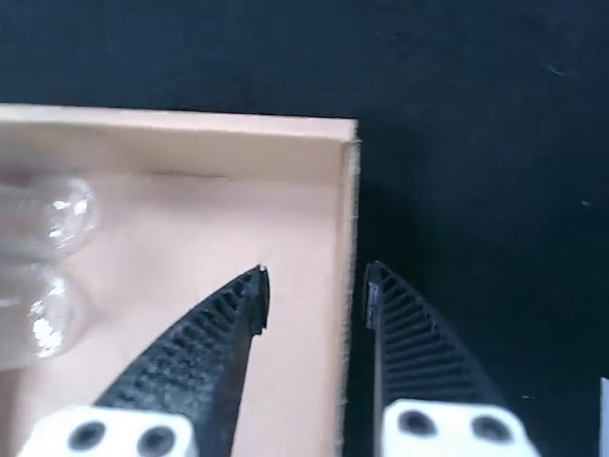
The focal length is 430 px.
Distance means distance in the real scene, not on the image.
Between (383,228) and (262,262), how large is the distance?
53mm

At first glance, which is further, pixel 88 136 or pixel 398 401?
pixel 88 136

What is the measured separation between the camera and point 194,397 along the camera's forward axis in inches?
3.33

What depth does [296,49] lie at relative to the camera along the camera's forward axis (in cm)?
19.7

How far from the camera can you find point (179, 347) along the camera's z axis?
0.10 metres

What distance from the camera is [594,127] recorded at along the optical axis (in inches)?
6.94

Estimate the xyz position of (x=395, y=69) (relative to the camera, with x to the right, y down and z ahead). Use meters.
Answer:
(0.042, -0.067, 0.190)

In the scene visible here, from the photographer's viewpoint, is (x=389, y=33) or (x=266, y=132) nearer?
(x=266, y=132)

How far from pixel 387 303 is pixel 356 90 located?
11.0 cm

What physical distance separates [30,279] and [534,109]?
23.0 cm

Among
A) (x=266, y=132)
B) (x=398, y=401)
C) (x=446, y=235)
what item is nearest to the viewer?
(x=398, y=401)

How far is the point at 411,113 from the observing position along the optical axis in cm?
18.7

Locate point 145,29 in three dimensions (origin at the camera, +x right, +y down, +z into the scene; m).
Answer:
(-0.074, -0.093, 0.207)

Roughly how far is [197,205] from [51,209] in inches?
2.64

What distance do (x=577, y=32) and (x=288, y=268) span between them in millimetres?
158

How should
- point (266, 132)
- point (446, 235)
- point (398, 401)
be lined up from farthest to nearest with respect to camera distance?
point (446, 235) > point (266, 132) > point (398, 401)

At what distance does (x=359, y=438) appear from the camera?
0.555 ft

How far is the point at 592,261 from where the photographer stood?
0.556ft

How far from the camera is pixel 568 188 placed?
174mm

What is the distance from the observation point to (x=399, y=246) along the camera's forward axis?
17.9 centimetres

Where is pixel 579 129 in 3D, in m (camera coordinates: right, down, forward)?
(0.114, -0.039, 0.177)

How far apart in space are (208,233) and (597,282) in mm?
157

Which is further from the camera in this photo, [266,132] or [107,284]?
[107,284]
